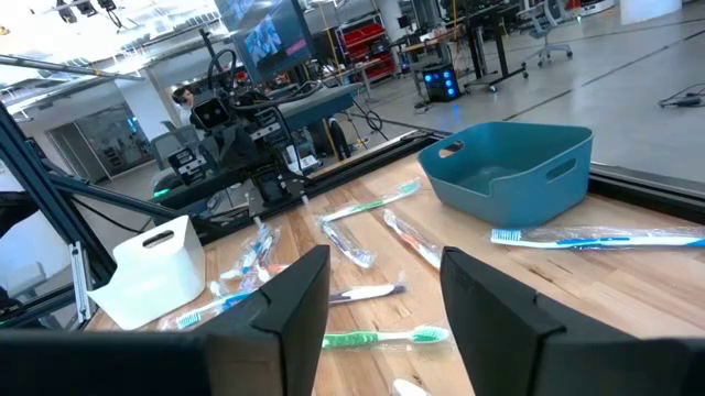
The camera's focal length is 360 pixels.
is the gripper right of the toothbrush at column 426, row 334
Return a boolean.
False
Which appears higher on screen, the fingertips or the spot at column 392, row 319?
The fingertips.
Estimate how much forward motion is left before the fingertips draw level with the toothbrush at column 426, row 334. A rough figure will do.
0.15 meters.
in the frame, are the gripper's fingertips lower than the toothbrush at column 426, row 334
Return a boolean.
False.
